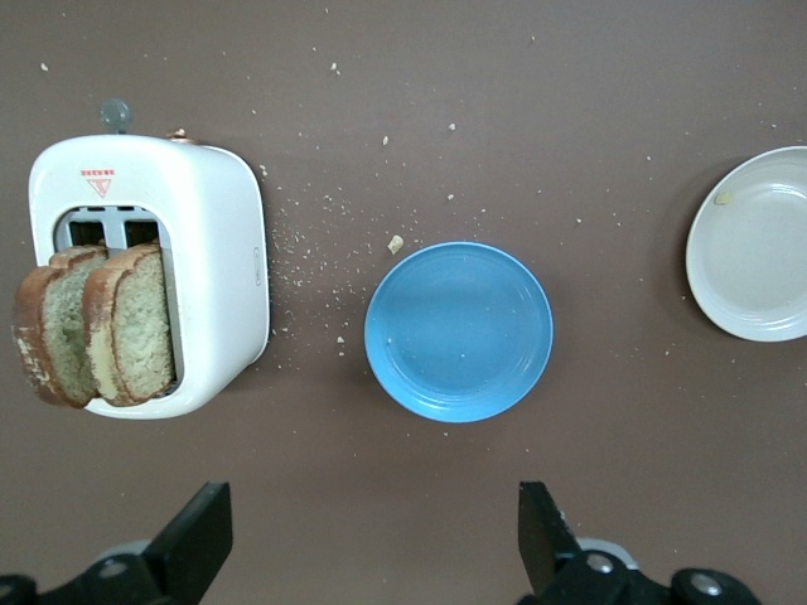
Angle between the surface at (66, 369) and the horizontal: 89°
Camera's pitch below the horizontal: 77°
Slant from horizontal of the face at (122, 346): 88°
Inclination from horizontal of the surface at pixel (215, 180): 89°
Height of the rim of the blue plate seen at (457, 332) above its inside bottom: 1.9 centimetres
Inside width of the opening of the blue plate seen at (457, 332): 18.6 centimetres
